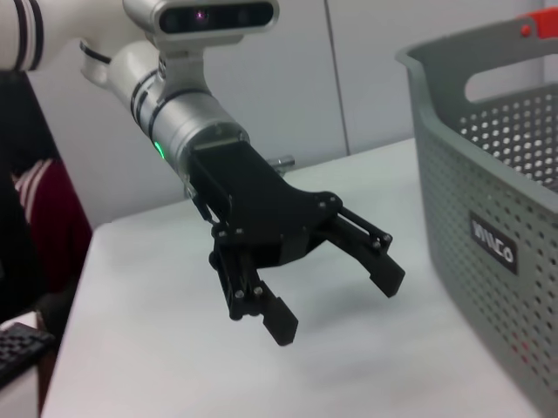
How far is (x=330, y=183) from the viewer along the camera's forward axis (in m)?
0.693

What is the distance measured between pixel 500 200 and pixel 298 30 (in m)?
0.469

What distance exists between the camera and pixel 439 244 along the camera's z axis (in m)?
0.430

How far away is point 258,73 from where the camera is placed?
71.2 centimetres

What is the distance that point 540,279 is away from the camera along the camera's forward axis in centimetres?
27.9

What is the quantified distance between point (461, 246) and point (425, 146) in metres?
0.082

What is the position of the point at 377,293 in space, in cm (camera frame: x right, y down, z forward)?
(8.3, 7.2, 46.7)

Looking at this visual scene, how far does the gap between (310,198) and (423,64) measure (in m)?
0.185

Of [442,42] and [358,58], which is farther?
[358,58]

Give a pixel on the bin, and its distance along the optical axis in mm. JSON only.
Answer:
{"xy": [488, 174], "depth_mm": 293}

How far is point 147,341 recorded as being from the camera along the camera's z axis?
18.93 inches

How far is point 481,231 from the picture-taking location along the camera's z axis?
33.3cm

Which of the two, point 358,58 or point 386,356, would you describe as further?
point 358,58

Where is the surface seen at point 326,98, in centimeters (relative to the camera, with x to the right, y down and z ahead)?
(5.9, -16.0, 74.2)

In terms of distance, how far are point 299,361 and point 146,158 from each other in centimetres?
43.1

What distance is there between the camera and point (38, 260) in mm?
816

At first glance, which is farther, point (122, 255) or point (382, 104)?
point (382, 104)

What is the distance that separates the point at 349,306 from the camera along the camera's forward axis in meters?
0.461
